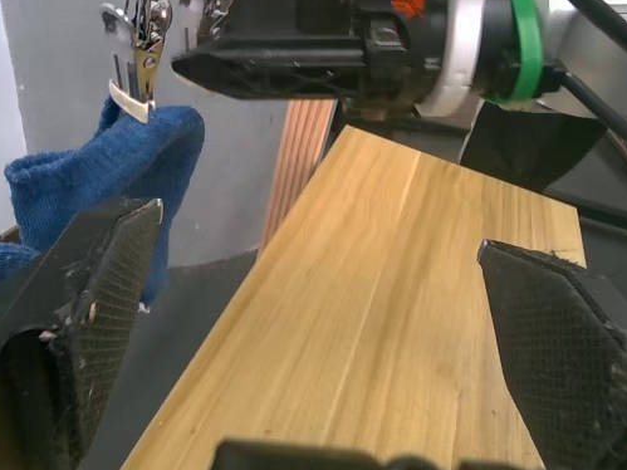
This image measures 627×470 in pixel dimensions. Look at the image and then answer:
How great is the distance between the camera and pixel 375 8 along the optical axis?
17.0cm

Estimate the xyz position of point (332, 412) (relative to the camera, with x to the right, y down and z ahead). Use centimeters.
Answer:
(1.2, 11.2, 31.9)

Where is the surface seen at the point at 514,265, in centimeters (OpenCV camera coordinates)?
(3.9, 0.6, 9.7)

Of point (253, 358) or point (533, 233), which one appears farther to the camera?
point (533, 233)

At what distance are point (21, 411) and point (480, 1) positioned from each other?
0.178m

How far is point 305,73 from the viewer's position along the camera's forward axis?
171 mm

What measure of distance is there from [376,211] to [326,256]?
3.71 inches

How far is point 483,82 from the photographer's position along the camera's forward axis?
186 millimetres

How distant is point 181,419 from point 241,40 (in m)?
0.218

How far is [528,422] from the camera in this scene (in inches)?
3.49

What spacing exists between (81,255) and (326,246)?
368 mm

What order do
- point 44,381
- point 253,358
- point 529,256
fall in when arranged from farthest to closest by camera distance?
point 253,358
point 529,256
point 44,381

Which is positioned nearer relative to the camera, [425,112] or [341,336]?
[425,112]

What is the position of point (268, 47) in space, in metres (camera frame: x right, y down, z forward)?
(-0.016, -0.065, 0.168)

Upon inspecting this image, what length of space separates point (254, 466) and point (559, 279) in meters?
0.058

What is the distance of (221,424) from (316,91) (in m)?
0.207

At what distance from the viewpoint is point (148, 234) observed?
0.097 m

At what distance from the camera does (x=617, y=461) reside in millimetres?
69

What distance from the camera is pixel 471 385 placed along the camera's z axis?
1.185 feet

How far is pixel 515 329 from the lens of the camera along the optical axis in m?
0.096

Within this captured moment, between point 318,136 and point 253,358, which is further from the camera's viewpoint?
point 318,136

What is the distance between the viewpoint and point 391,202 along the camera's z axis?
1.678ft

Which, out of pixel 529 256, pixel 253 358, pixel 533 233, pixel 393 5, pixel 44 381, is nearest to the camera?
pixel 44 381
